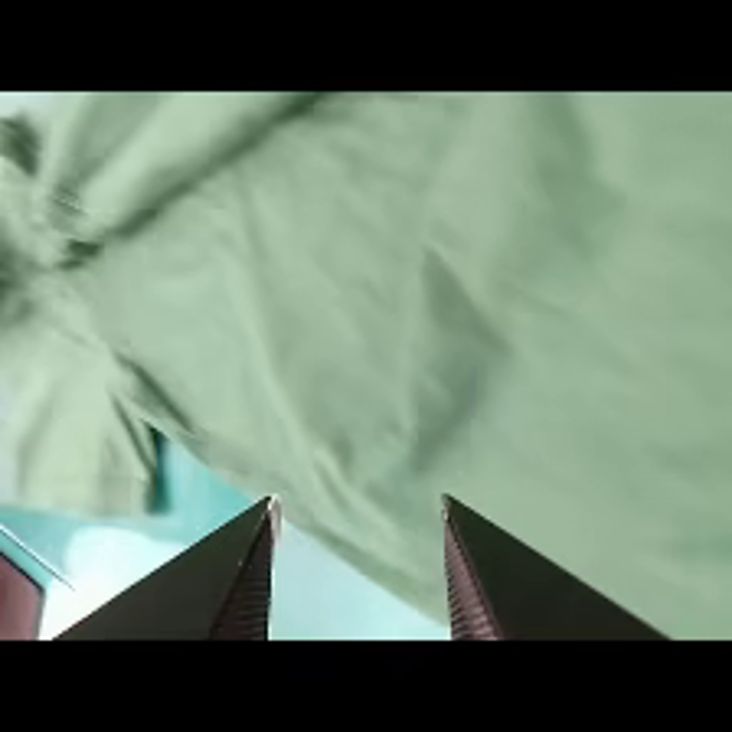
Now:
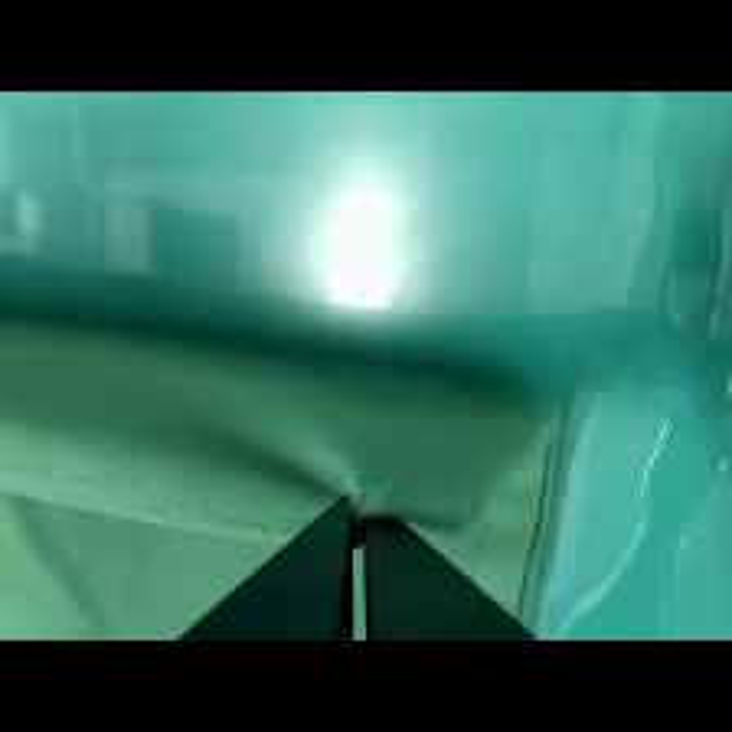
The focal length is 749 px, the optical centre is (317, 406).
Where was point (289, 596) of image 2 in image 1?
on the gripper
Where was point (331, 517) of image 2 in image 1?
on the gripper
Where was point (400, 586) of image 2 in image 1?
on the gripper
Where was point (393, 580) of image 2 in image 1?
on the gripper
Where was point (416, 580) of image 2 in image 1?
on the gripper
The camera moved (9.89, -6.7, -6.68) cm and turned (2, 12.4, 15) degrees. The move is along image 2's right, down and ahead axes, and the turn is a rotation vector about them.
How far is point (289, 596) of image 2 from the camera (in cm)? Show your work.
Same point in image 1: it moves with the camera, so can't triangulate
Depth by eye ≈ 11.6 cm
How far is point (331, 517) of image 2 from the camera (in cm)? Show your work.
Same point in image 1: it moves with the camera, so can't triangulate
Depth by eye ≈ 15.2 cm
